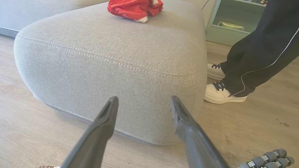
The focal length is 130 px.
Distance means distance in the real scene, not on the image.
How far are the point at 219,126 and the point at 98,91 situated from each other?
0.57 meters

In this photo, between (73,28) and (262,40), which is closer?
(73,28)

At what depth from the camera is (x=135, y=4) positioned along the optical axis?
0.38 m

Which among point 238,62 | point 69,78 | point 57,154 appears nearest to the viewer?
point 69,78

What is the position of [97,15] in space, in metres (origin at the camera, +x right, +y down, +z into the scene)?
(-0.163, -0.215, 0.408)

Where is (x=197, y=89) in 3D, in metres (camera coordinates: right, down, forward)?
(0.108, 0.012, 0.295)

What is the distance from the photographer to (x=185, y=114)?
0.08 m

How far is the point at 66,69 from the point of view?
0.32 meters

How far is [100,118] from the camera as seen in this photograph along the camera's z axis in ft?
0.27

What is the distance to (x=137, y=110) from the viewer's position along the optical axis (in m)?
0.31

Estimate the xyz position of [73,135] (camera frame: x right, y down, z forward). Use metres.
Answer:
(-0.286, 0.196, 0.485)

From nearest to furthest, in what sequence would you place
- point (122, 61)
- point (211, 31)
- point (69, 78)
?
1. point (122, 61)
2. point (69, 78)
3. point (211, 31)

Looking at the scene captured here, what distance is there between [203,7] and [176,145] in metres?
1.46

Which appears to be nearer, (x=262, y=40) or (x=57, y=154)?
(x=57, y=154)

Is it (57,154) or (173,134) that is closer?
(173,134)

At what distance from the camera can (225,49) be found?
1.31m

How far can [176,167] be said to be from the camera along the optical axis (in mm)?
450

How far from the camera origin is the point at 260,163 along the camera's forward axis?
29.9 centimetres

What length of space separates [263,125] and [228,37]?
40.26 inches

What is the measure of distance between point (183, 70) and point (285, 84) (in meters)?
1.16

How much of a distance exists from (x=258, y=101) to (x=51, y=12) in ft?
4.26

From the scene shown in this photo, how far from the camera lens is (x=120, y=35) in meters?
0.33

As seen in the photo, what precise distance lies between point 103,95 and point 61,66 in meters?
0.13
